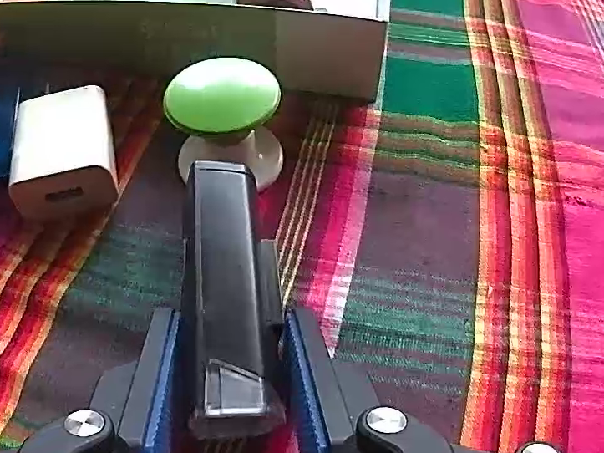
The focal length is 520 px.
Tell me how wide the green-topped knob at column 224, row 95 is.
3.4 cm.
